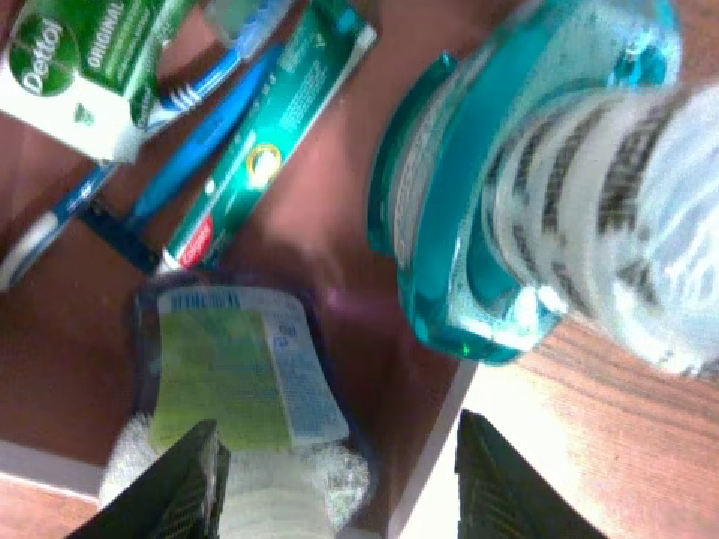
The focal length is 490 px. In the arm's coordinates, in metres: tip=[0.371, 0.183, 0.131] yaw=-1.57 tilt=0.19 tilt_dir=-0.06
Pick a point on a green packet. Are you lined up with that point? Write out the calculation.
Green packet: pixel (75, 74)
Spot straight below the gripper: (317, 273)
Gap right in the image ≈ -0.087 m
Gap up in the image ≈ 0.083 m
Image right, in the arm's axes = (cos(yaw), sin(yaw)) = (cos(-1.57), sin(-1.57)) = (0.001, -1.000)
Image up, in the arm's axes = (-sin(yaw), cos(yaw)) = (1.000, 0.001)
Move = gap right × image right + gap up × image up = -0.087 × (0.001, -1.000) + 0.083 × (1.000, 0.001) = (0.083, 0.087) m
Target = tip + move = (0.371, 0.183) + (0.083, 0.087) = (0.454, 0.270) m
Length of the move = √(0.083² + 0.087²) = 0.120 m
Lined up (within 0.02 m)? 0.120 ≥ 0.02, so no
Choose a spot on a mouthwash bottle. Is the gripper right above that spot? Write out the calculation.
Mouthwash bottle: pixel (571, 47)
Spot straight below the gripper: (317, 273)
Gap right in the image ≈ 0.043 m
Gap up in the image ≈ 0.074 m
Image right, in the arm's axes = (cos(yaw), sin(yaw)) = (cos(-1.57), sin(-1.57)) = (0.001, -1.000)
Image up, in the arm's axes = (-sin(yaw), cos(yaw)) = (1.000, 0.001)
Move = gap right × image right + gap up × image up = 0.043 × (0.001, -1.000) + 0.074 × (1.000, 0.001) = (0.074, -0.043) m
Target = tip + move = (0.371, 0.183) + (0.074, -0.043) = (0.445, 0.140) m
Length of the move = √(0.074² + (-0.043)²) = 0.086 m
Lined up (within 0.02 m)? 0.086 ≥ 0.02, so no
